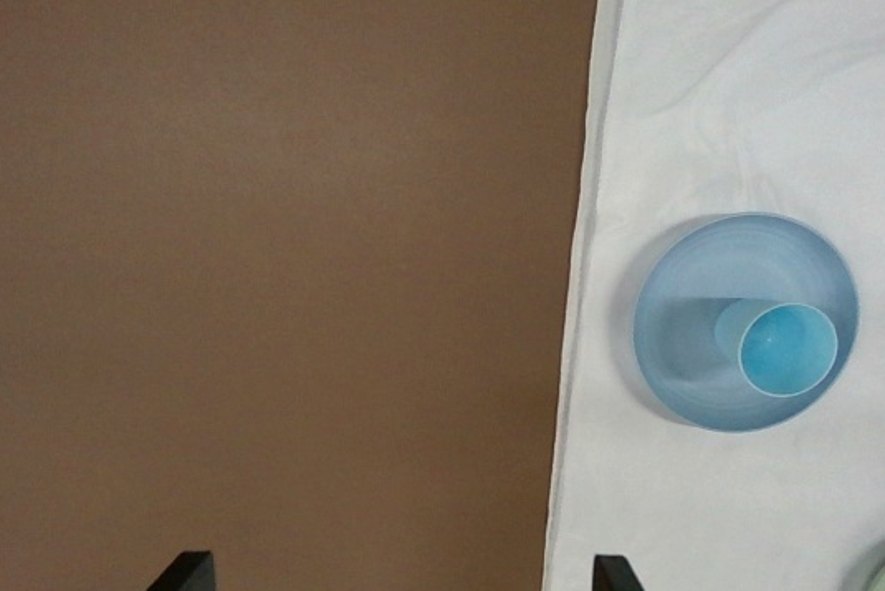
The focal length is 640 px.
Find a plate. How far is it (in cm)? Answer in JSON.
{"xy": [745, 255], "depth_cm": 57.3}
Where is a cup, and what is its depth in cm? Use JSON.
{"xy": [781, 343], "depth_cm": 56.0}
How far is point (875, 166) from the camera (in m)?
0.554
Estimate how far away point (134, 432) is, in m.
0.650
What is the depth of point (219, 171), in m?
0.590
